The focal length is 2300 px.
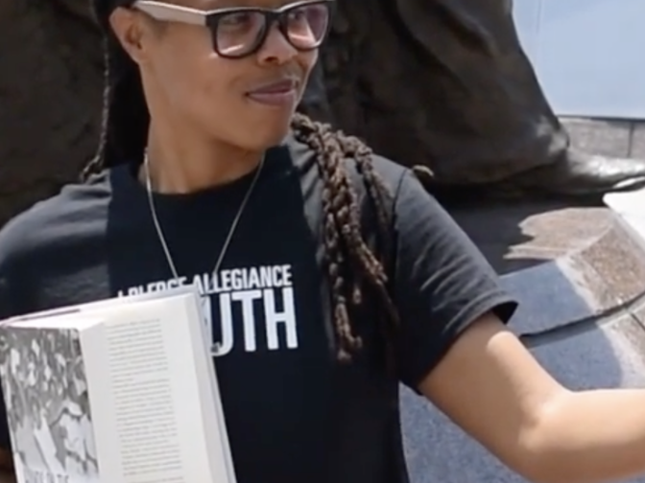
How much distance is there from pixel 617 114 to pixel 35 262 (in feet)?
25.2

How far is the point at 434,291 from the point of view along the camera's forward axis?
2.15 m

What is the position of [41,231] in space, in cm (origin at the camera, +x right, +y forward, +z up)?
(-27, 219, 1)

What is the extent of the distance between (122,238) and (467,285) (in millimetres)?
326

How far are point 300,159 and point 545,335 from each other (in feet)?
5.68

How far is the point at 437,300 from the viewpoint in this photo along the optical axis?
84.3 inches

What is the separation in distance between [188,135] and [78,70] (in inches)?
74.1

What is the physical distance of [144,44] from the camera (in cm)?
215

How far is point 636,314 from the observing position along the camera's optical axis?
4.05 metres

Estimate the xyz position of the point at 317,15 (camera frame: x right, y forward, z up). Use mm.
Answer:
(-5, 2099, 205)

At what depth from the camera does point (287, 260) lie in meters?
2.10

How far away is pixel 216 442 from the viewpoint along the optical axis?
6.58ft

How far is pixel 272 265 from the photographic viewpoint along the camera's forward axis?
2.10 meters

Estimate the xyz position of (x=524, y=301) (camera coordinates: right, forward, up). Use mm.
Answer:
(341, 3880, -101)

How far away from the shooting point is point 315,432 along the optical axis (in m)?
2.07

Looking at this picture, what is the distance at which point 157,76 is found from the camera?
2.13 metres
